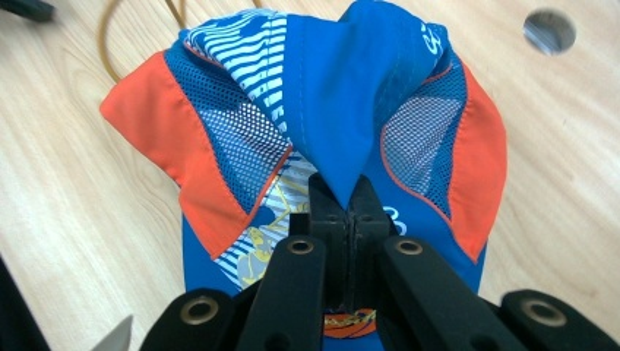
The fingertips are 15.3 cm off the table.
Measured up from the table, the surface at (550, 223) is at 0.0 cm.
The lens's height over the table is 26.3 cm.
